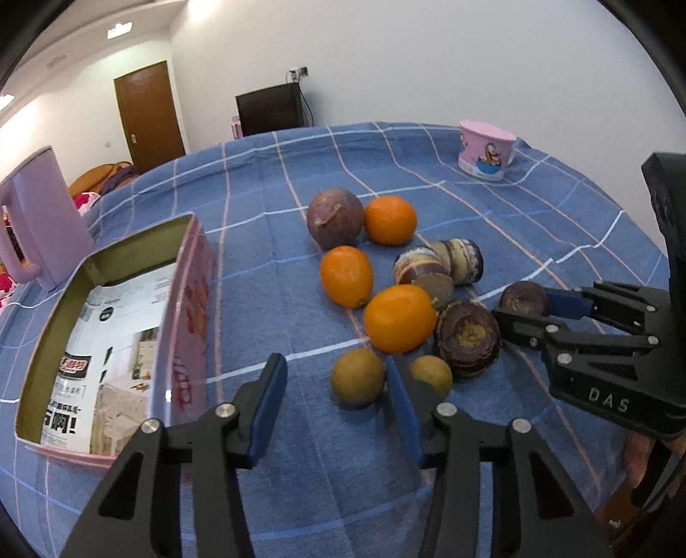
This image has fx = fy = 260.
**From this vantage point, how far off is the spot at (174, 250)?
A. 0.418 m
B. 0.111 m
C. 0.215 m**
C.

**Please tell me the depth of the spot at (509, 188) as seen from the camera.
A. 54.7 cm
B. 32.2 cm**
B.

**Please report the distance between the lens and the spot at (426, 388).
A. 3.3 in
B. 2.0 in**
A.

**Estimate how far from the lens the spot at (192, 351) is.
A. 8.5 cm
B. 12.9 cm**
B.

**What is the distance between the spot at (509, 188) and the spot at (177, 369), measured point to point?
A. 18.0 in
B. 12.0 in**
A.

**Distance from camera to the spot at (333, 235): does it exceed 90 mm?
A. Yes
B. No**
A.

